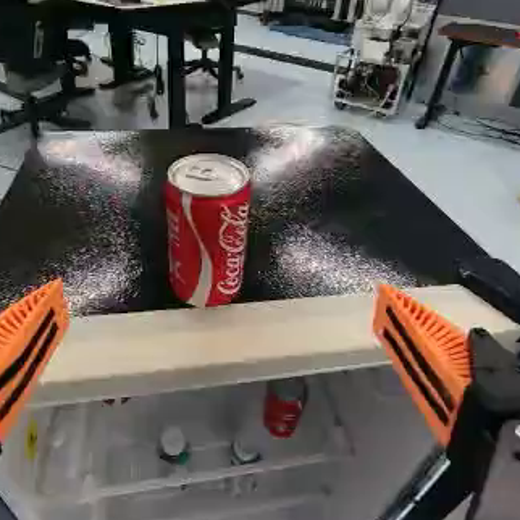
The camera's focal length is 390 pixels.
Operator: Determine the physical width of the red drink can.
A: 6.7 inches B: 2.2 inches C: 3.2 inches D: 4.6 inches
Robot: B
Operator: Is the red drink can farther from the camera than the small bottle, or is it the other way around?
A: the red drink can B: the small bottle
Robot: B
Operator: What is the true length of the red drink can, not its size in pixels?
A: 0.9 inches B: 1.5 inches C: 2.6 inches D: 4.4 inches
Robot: D
